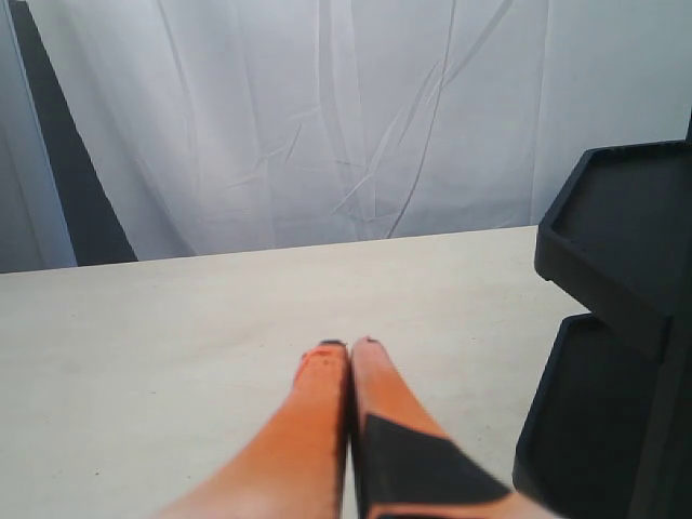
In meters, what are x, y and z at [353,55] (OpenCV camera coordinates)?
(0.011, -0.222, 0.658)

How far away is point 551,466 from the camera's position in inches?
14.22

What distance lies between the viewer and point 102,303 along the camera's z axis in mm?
592

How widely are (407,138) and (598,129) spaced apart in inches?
10.45

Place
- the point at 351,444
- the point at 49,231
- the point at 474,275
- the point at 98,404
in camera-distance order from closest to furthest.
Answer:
the point at 351,444, the point at 98,404, the point at 474,275, the point at 49,231

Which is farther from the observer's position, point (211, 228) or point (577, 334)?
point (211, 228)

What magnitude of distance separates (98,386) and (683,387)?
43.8 cm

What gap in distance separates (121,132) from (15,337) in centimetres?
28.4

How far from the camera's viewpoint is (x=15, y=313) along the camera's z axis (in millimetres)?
579

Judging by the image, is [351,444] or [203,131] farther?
[203,131]

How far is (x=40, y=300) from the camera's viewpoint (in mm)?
601

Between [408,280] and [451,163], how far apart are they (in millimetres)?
218

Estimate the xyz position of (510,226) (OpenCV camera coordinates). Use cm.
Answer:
(24.7, -1.3, 78.9)

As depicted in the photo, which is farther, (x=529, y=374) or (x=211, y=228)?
(x=211, y=228)

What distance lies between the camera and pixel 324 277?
62.1 cm

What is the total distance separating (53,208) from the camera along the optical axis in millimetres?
745

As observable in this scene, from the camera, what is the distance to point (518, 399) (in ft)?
1.436

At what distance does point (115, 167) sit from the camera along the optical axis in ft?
2.352

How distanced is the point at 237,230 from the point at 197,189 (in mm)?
83

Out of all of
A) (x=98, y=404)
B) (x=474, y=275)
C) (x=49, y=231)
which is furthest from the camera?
(x=49, y=231)

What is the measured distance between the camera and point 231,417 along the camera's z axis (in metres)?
0.431

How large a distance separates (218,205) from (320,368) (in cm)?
67.3

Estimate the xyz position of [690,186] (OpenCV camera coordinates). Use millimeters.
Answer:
(227, -32, 353)
